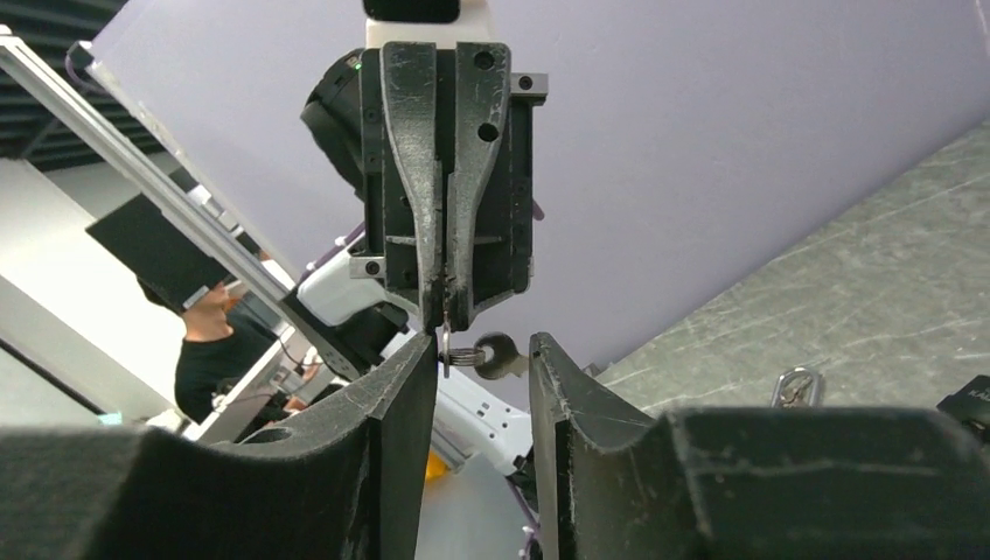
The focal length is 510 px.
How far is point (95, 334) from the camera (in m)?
2.853
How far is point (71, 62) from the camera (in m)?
0.799
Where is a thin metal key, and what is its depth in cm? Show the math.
Pixel: (799, 391)
Edges: (774, 387), (823, 387)
Apparent size = 823 − 774 = 49 px
True size ≈ 5.6 cm
Distance from the camera = focal length × true size / apparent size = 510 × 5.6 / 49 = 58.3 cm
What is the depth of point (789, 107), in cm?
71.8
